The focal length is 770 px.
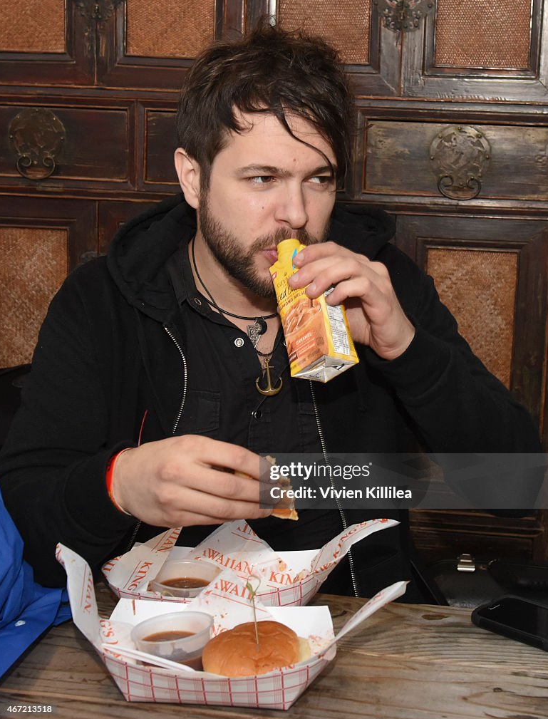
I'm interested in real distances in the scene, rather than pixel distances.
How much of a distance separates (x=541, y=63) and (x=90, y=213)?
130 cm

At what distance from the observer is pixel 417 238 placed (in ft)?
7.05

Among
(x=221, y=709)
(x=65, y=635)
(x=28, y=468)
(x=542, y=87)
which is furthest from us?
(x=542, y=87)

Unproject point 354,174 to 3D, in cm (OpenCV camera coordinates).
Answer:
(22, -51, 211)

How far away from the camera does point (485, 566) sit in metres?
1.22

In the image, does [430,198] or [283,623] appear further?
[430,198]

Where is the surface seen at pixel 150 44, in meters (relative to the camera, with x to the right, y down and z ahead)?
(-0.35, -0.88, 2.14)

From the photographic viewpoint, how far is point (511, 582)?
1.11 m

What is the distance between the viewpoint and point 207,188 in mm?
1382

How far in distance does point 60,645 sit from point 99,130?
1.65 m

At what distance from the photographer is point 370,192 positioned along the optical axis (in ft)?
6.96

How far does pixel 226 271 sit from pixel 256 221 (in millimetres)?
137

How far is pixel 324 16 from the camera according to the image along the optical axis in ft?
6.80

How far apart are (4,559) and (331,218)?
2.97 ft

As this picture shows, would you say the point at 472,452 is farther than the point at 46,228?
No

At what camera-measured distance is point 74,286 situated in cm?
132

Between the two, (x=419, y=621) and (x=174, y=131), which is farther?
(x=174, y=131)

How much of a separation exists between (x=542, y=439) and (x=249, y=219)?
4.22ft

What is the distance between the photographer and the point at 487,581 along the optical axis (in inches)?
46.6

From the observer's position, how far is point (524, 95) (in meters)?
2.04

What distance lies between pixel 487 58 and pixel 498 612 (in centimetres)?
161

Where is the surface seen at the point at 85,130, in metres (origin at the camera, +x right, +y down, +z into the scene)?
(-0.53, -0.65, 2.18)

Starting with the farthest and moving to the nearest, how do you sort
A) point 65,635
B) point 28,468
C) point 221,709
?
point 28,468 → point 65,635 → point 221,709
